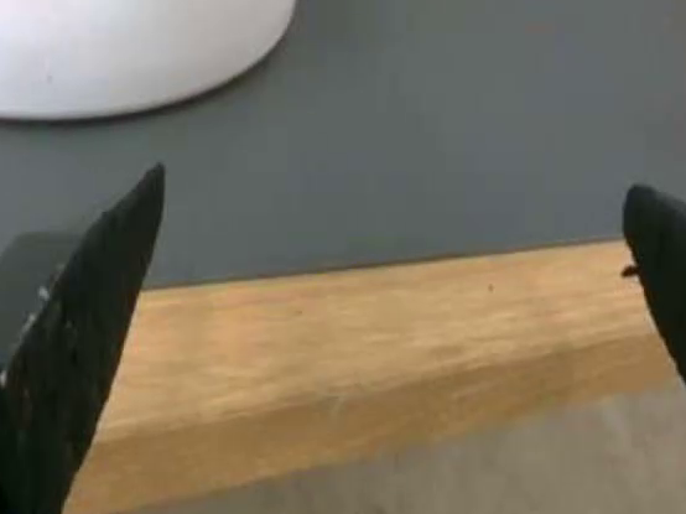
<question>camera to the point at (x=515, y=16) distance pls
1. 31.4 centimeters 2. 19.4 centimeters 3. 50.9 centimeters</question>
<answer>1. 31.4 centimeters</answer>
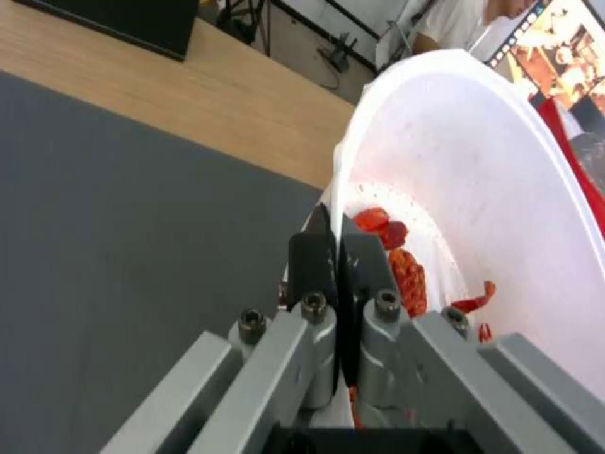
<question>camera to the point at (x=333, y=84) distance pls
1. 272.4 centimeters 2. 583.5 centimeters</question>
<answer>1. 272.4 centimeters</answer>
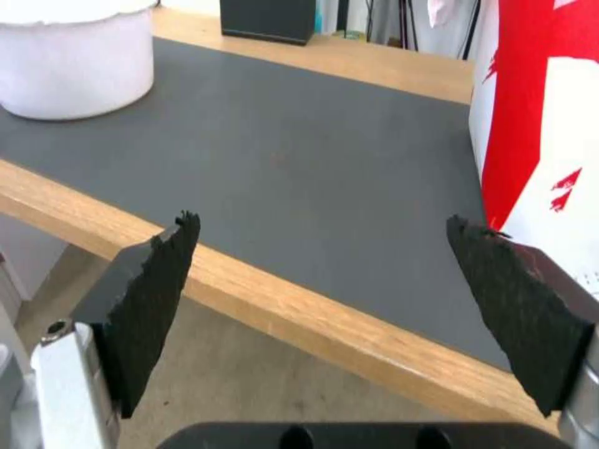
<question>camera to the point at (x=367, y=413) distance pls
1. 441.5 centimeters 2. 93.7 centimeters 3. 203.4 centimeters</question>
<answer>2. 93.7 centimeters</answer>
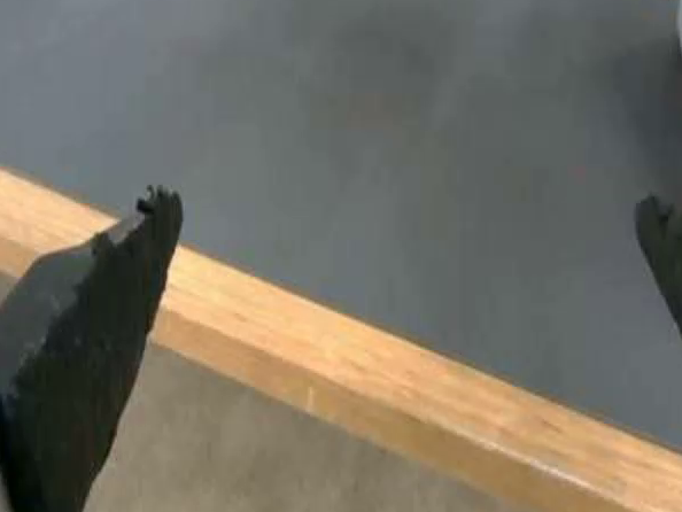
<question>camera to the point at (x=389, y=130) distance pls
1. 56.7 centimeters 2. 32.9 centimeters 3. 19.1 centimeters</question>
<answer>2. 32.9 centimeters</answer>
